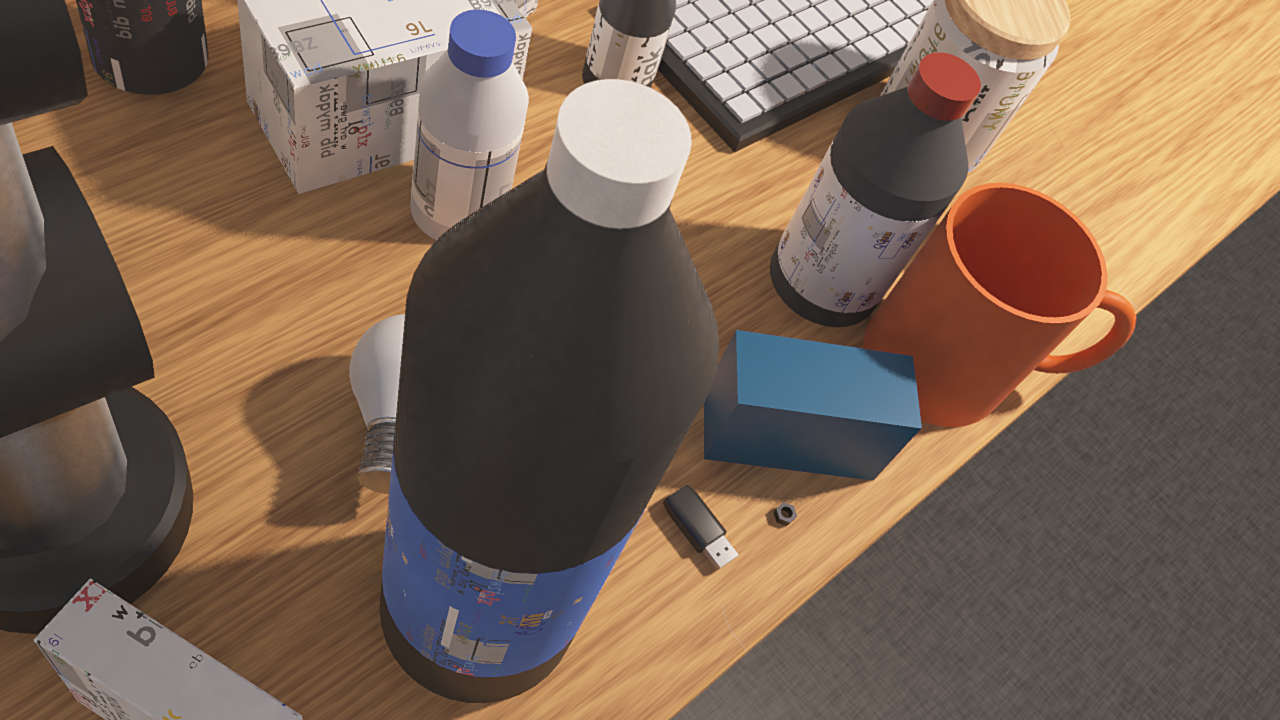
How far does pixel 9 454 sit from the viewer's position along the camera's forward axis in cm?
37.8

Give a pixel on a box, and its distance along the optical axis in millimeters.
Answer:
[348,77], 548 millimeters

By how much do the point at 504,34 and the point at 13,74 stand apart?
301mm

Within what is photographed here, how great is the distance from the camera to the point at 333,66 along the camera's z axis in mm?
546

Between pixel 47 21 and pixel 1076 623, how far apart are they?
1.667 metres

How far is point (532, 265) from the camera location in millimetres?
268

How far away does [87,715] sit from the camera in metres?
0.449

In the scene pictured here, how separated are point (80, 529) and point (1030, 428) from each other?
5.282 ft

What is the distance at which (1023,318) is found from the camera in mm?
528

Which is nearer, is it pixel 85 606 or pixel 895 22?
pixel 85 606

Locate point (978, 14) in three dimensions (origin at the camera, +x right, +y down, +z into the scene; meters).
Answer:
(0.185, -0.189, 0.620)

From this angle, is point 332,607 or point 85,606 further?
point 332,607

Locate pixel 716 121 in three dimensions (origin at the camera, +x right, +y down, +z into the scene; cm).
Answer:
(4.6, -14.4, 68.4)

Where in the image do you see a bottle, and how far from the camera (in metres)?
(876, 195), 0.544 metres

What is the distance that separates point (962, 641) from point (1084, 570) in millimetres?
250

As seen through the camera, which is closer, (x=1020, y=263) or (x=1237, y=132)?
(x=1020, y=263)

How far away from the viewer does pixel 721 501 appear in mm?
561

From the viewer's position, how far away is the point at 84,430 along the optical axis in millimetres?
403

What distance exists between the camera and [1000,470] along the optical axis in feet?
5.772
